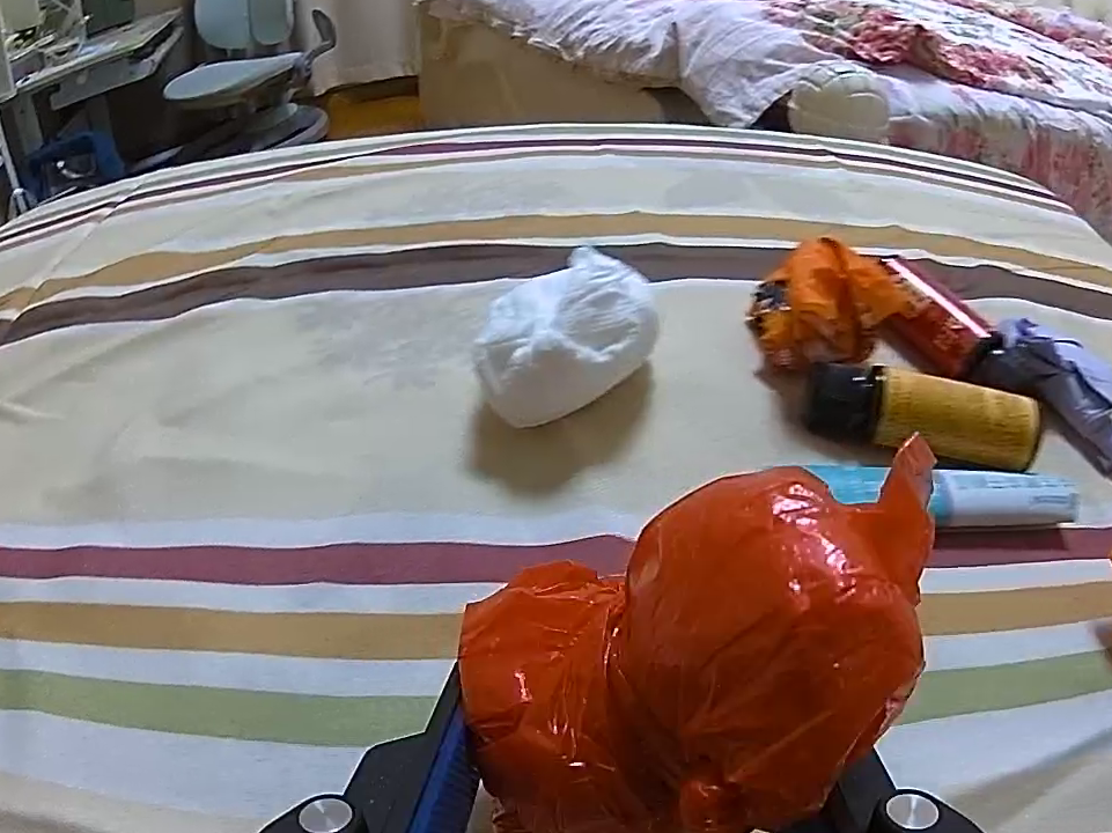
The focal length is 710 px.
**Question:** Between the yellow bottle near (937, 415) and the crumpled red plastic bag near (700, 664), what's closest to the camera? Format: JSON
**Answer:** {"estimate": "crumpled red plastic bag"}

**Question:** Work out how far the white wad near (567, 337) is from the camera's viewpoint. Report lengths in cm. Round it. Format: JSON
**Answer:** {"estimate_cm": 17}

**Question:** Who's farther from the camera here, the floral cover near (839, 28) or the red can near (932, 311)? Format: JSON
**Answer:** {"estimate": "floral cover"}

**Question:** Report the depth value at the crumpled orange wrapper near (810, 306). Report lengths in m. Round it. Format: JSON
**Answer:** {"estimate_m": 0.19}

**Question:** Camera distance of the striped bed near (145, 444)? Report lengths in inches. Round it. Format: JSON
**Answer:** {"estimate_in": 7}

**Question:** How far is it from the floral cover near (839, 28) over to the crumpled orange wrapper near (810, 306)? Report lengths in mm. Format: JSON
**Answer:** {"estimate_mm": 660}

